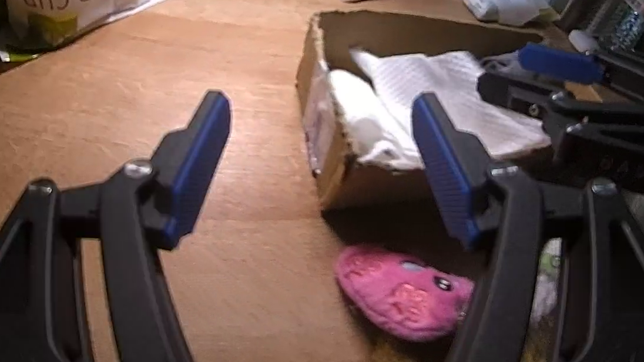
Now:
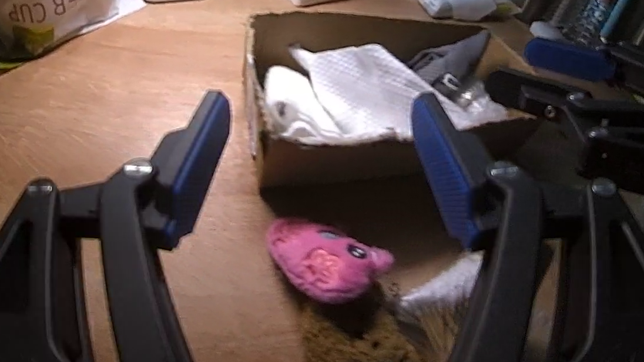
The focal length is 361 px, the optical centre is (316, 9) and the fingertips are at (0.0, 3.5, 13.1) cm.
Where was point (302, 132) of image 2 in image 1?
[389, 154]
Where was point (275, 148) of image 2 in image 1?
[360, 172]
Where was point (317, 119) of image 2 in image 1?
[398, 137]
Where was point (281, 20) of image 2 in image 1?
[346, 19]
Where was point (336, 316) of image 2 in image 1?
[420, 352]
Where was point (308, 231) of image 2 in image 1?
[390, 263]
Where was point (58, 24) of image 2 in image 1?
[82, 12]
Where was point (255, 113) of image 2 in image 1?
[328, 128]
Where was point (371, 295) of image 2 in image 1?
[456, 328]
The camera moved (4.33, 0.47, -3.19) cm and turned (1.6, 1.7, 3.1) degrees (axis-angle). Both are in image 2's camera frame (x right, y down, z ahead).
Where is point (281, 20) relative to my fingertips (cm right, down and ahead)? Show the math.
In image 1: (346, 19)
Lens distortion: small
With the camera's turn undone = (346, 19) rotated by (-1.6, -1.7, -3.1) degrees = (336, 28)
Disparity in x = 336 - 281 = 55 px
Pixels from centre = 336 - 316 = 20 px
Depth = (focal length * move right - pixels from centre * move ahead) / disparity = (361 * 4.33 - 20 * (-3.19)) / 55 = (1563.13 - (-63.8)) / 55 = 1626.93 / 55 = 29.6 cm
Right of the camera = (x - centre x) * depth / focal length = (281 - 316) * 29.6 / 361 = -2.9 cm
Down from the camera = (y - centre y) * depth / focal length = (20 - 9) * 29.6 / 361 = 0.9 cm
Offset = (right, down, depth) - fingertips = (-2.9, 0.9, 29.6) - (0.0, 3.5, 13.1) = (-2.9, -2.6, 16.5) cm
If I closed now, would that point be between the fingertips? no
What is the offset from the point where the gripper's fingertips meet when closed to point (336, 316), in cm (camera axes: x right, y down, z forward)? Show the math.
In image 1: (420, 352)
Lens distortion: too large to triangulate
Estimated depth: about 13.4 cm
Right of the camera: about 1.0 cm
Down from the camera: about 15.7 cm
Offset = (right, down, depth) - fingertips = (1.0, 15.7, 13.4) - (0.0, 3.5, 13.1) = (1.0, 12.2, 0.3) cm
If I closed now, would that point be between the fingertips? no
